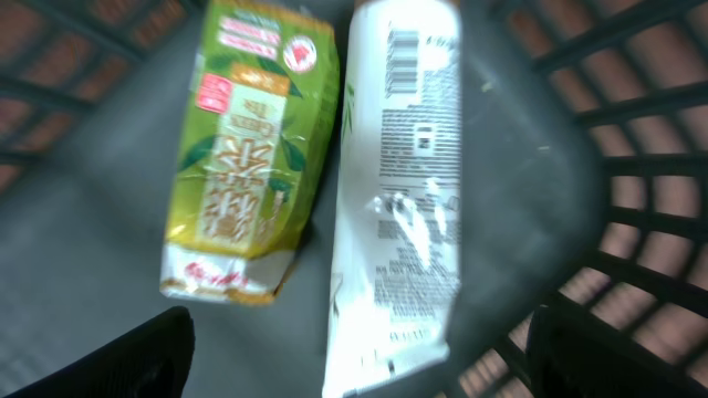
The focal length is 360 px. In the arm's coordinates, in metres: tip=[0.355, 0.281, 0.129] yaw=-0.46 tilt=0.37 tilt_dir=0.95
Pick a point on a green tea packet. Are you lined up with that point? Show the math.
Green tea packet: at (249, 155)
Spot straight below the gripper: (341, 242)
Gap right in the picture ≈ -0.041 m
Gap up in the picture ≈ 0.047 m
Picture right, in the arm's axes = (cos(yaw), sin(yaw)) = (cos(-0.46), sin(-0.46)) = (0.896, -0.444)
Picture up, in the arm's axes = (-sin(yaw), cos(yaw)) = (0.444, 0.896)
Move = gap right × picture right + gap up × picture up = -0.041 × (0.896, -0.444) + 0.047 × (0.444, 0.896) = (-0.016, 0.060) m
Goal = tip + move = (0.355, 0.281) + (-0.016, 0.060) = (0.339, 0.341) m
Distance to move = √((-0.016)² + 0.060²) = 0.062 m
Lined up (within 0.02 m)? 0.062 ≥ 0.02, so no
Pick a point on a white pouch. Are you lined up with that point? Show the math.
White pouch: at (404, 189)
Spot straight below the gripper: (341, 242)
Gap right in the picture ≈ 0.027 m
Gap up in the picture ≈ 0.033 m
Picture right, in the arm's axes = (cos(yaw), sin(yaw)) = (cos(-0.46), sin(-0.46)) = (0.896, -0.444)
Picture up, in the arm's axes = (-sin(yaw), cos(yaw)) = (0.444, 0.896)
Move = gap right × picture right + gap up × picture up = 0.027 × (0.896, -0.444) + 0.033 × (0.444, 0.896) = (0.039, 0.018) m
Goal = tip + move = (0.355, 0.281) + (0.039, 0.018) = (0.394, 0.299) m
Distance to move = √(0.039² + 0.018²) = 0.043 m
Lined up (within 0.02 m)? 0.043 ≥ 0.02, so no
